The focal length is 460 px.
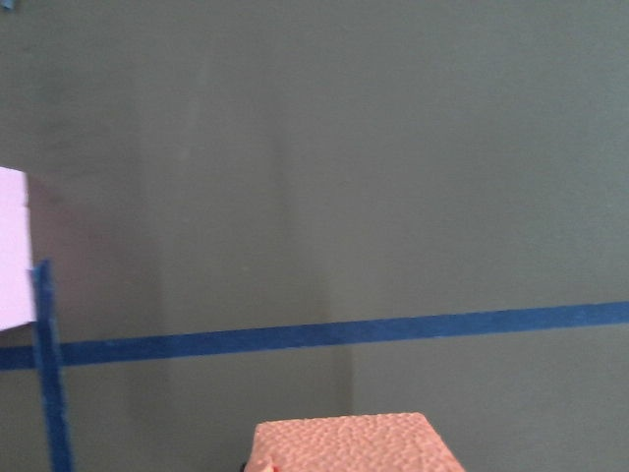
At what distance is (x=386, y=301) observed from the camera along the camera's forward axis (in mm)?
204

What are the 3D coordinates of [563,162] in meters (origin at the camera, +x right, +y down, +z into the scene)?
(0.113, -0.034, 0.207)

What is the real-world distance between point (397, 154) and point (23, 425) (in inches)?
7.92

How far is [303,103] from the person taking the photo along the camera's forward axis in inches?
7.92

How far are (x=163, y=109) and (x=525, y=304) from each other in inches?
7.19

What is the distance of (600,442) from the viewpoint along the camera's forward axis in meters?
0.21

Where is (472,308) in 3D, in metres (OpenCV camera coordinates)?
(0.071, 0.032, 0.205)

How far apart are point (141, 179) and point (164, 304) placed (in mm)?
55

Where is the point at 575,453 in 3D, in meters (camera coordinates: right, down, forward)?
(0.119, 0.098, 0.206)

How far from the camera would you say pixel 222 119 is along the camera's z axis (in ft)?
0.66

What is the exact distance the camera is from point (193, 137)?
0.20m

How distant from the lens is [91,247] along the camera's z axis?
0.20 meters

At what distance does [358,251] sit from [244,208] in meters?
0.05

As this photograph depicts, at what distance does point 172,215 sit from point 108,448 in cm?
10.5

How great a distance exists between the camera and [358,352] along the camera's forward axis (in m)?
0.20

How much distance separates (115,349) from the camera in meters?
0.20

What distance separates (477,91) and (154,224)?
155 mm

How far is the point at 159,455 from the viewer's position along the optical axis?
7.79 inches
